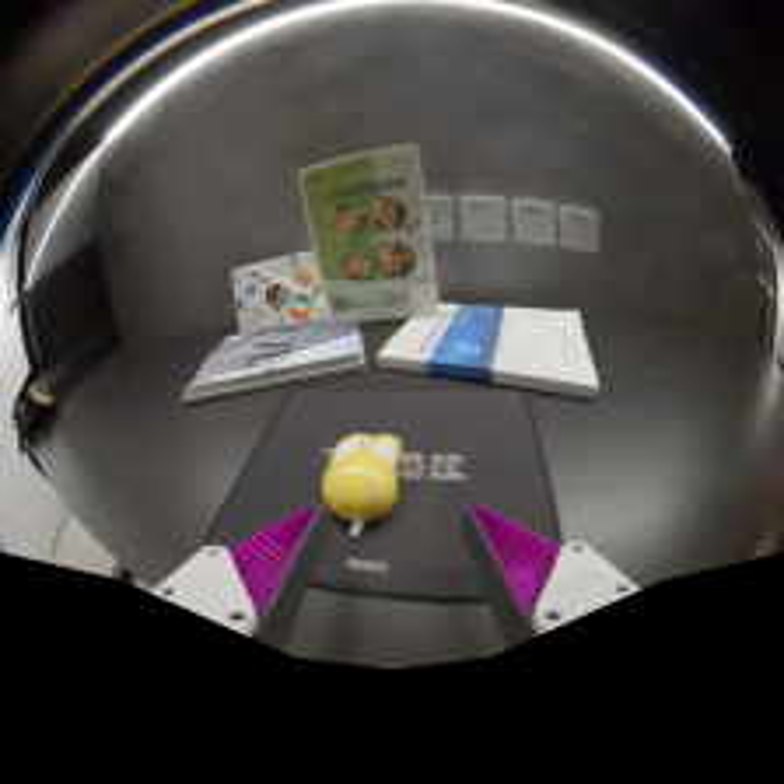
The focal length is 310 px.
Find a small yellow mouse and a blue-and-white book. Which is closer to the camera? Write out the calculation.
Small yellow mouse: at (362, 484), depth ≈ 21.5 cm
Blue-and-white book: at (484, 344), depth ≈ 41.4 cm
Comparison: 21.5 < 41.4
Closer: small yellow mouse
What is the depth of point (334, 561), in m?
0.200
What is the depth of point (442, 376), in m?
0.397
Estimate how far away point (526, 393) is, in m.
0.356
